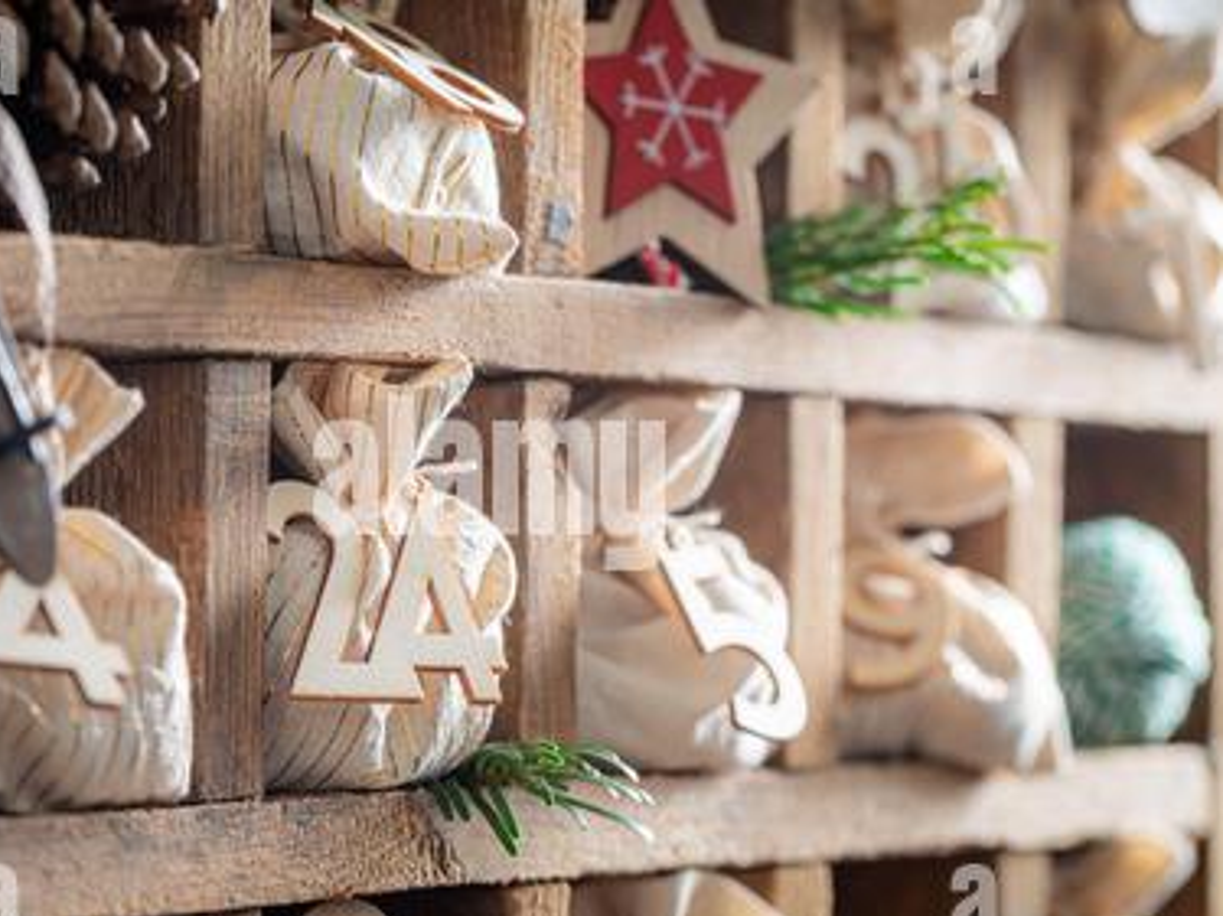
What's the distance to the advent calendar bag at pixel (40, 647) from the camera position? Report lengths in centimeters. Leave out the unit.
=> 113.5
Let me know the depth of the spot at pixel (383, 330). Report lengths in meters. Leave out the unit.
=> 1.226
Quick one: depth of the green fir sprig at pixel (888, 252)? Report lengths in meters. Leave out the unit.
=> 1.343
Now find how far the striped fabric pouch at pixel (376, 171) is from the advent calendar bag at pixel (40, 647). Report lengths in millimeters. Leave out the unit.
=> 181
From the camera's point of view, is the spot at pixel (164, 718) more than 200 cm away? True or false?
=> False
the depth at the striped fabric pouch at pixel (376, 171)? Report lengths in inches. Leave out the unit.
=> 47.6
